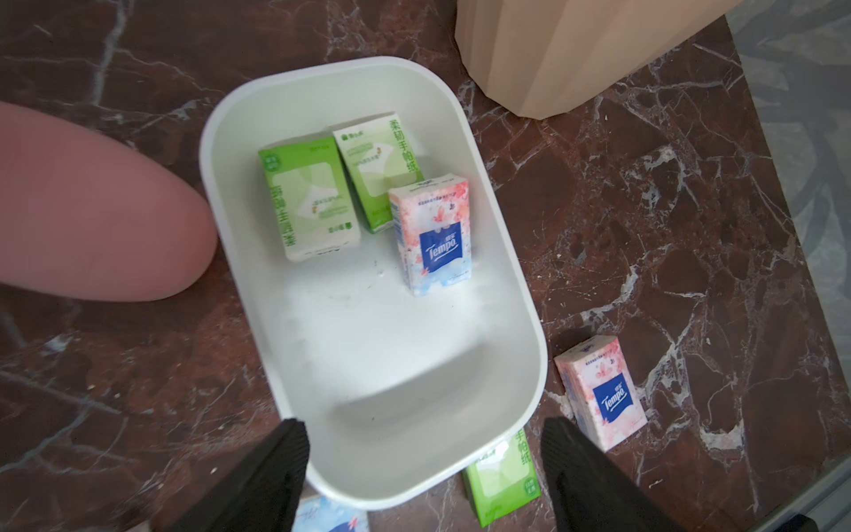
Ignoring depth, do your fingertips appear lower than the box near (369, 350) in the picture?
yes
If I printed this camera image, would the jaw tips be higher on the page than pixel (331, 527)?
yes
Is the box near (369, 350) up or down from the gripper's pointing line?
down
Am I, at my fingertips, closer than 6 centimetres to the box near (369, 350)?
no
